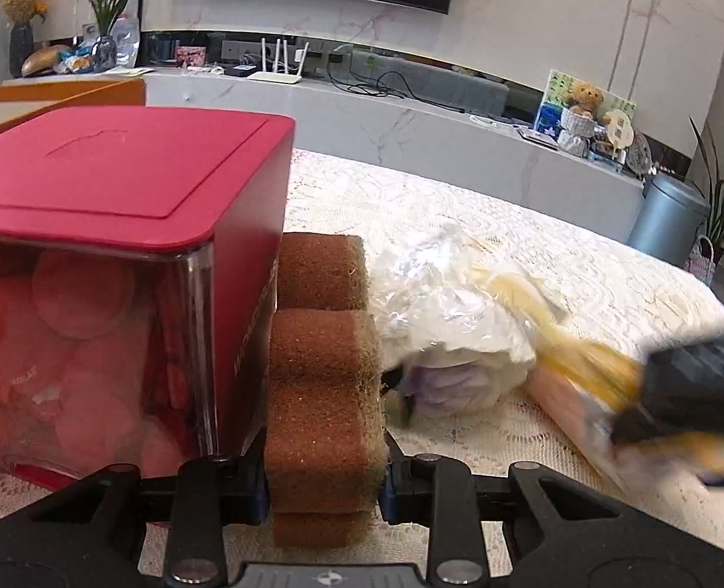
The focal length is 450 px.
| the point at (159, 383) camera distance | 10.2 centimeters |
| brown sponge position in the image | (324, 376) |
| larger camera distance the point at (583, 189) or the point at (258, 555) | The point at (583, 189) |
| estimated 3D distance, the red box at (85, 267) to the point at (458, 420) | 17.9 centimeters |
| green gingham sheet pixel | Can't see any green gingham sheet |
